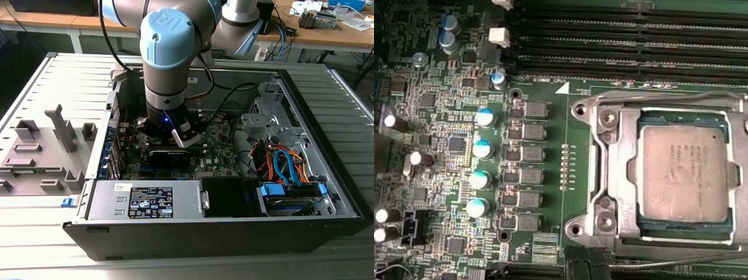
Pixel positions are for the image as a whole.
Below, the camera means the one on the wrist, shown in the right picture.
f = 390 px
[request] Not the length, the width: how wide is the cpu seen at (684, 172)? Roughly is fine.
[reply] Something like 0.04 m.
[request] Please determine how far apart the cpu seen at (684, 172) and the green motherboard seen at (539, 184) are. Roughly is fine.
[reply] Close to 0.06 m.
